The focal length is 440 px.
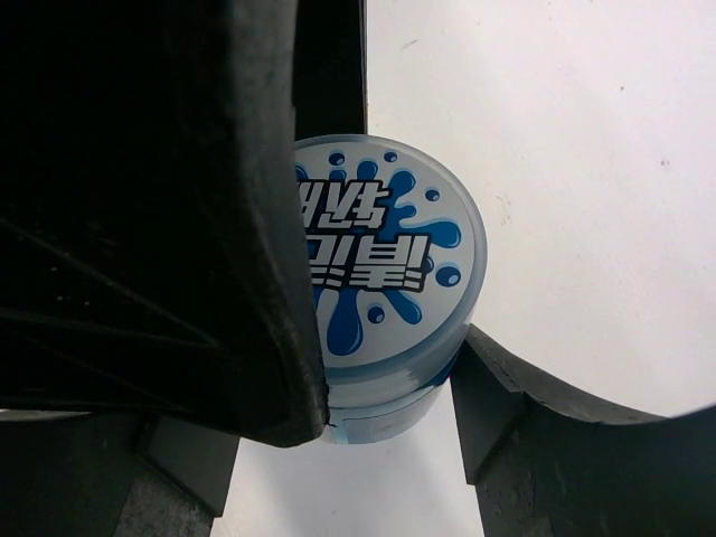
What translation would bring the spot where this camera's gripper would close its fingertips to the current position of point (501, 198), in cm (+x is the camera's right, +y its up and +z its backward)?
(12.4, 7.8, -23.8)

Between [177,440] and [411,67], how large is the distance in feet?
1.231

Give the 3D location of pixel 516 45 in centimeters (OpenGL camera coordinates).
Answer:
(13.7, 20.3, -40.2)

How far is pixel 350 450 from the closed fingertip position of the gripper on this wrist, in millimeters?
241

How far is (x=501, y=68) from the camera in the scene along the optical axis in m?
0.398

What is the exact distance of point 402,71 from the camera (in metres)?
0.387

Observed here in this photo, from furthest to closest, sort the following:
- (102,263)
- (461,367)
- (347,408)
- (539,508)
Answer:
(461,367) → (347,408) → (539,508) → (102,263)

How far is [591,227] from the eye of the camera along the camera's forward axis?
1.293 feet

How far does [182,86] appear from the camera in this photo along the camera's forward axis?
3.4 centimetres

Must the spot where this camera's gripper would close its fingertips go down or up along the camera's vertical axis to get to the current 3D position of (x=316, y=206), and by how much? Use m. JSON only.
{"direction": "up", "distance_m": 0.032}

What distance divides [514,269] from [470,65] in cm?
18.8

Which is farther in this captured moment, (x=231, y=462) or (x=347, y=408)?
(x=231, y=462)

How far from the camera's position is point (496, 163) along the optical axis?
389 millimetres

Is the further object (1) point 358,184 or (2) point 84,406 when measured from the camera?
(1) point 358,184

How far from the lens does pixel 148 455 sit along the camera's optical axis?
0.075m

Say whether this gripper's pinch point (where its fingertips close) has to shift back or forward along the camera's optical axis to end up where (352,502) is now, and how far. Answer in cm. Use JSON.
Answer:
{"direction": "forward", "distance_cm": 19.9}

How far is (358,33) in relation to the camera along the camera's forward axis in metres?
0.101

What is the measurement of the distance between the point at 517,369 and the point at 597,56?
42.9 centimetres

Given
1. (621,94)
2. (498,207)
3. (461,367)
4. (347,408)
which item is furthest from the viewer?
(621,94)

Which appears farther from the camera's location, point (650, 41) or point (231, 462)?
point (650, 41)

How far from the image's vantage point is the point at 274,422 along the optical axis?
77 millimetres

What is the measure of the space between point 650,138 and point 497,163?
15.6cm

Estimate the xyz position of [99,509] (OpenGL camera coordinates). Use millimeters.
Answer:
(-41, -37, -66)

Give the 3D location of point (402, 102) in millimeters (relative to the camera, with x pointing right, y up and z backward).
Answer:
(30, 143, -384)

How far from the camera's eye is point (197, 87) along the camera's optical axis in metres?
0.034

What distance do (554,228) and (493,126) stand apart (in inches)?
4.17

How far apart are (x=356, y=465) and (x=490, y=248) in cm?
21.2
